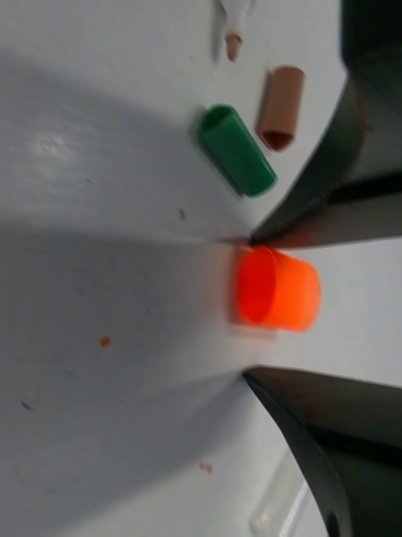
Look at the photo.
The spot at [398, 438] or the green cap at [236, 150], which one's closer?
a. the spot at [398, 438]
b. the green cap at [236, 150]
a. the spot at [398, 438]
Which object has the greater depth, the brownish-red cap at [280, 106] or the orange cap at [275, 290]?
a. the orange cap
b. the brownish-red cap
b. the brownish-red cap
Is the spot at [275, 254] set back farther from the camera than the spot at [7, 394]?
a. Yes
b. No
a. Yes
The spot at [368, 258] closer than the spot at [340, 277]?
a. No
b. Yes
a. No
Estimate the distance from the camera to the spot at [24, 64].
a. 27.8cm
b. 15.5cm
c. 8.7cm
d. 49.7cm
c. 8.7cm
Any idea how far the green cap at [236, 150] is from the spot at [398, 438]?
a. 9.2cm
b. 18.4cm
a. 9.2cm
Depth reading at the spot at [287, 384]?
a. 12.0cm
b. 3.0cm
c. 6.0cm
a. 12.0cm
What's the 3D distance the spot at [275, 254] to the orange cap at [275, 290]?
1.3cm
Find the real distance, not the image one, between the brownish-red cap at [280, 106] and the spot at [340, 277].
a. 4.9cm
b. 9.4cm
b. 9.4cm
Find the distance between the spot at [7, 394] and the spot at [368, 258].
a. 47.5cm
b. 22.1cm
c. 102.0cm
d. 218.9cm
b. 22.1cm
